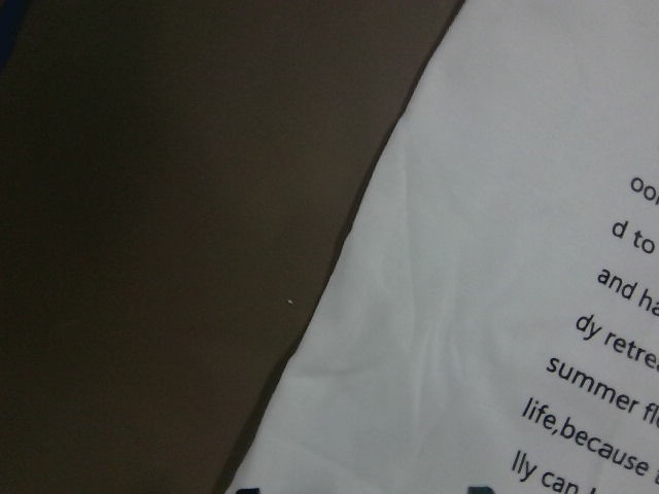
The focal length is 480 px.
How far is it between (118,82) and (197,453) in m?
0.147

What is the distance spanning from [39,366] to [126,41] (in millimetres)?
129

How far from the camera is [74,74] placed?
0.183 metres

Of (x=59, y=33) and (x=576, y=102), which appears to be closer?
(x=59, y=33)

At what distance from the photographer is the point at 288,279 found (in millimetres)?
192

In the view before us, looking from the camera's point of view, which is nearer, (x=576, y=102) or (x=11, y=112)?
(x=11, y=112)

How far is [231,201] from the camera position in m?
0.189

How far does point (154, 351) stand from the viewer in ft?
0.608

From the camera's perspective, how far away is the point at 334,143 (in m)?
0.194

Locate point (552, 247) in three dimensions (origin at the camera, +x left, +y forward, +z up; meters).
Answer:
(-0.094, 0.203, 0.001)

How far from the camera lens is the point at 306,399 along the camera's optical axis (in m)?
0.193

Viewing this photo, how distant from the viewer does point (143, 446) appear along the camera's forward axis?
0.185 metres

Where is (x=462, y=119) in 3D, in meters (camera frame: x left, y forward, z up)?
(-0.056, 0.200, 0.054)

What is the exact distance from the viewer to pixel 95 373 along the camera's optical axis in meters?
0.183

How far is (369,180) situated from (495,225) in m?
0.057

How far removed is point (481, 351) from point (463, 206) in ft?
0.200

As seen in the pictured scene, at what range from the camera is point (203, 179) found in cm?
18.8

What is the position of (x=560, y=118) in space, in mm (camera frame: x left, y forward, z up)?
(-99, 204, 56)

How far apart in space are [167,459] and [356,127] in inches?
5.96

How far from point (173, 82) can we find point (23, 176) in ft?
0.219
